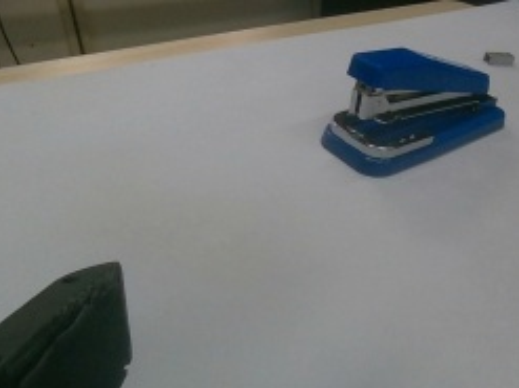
1. Considering the gripper fingers open to 5.1 centimetres, is the blue top cover @ 398,68 too wide to fit between them?
A. No B. Yes
A
2. where is the blue top cover @ 398,68 relative to the blue stapler @ 423,110 in camera left/right, up/down, forward/back terms?
A. left by 2.4 centimetres, up by 1.2 centimetres, back by 3.4 centimetres B. right by 2.4 centimetres, up by 1.2 centimetres, back by 3.4 centimetres
A
